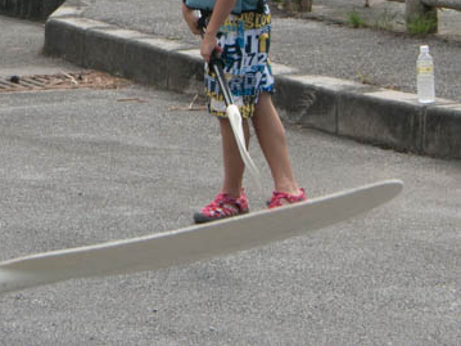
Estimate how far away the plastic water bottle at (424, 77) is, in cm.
1158.7
